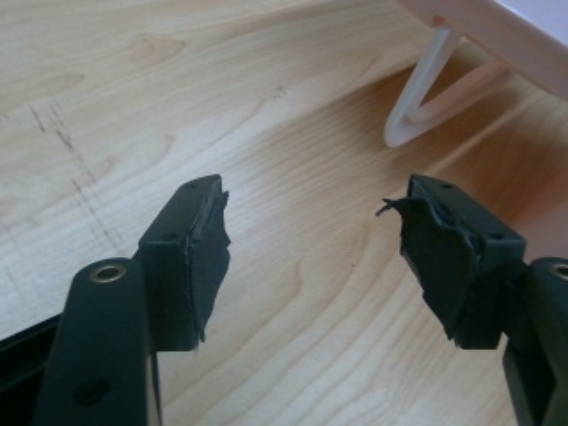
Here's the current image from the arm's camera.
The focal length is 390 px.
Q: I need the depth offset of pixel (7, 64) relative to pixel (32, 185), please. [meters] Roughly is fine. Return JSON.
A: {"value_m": 0.03}
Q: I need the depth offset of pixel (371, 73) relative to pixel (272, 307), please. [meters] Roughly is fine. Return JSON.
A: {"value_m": 0.10}
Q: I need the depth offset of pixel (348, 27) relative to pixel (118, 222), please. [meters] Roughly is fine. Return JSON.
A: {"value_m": 0.12}
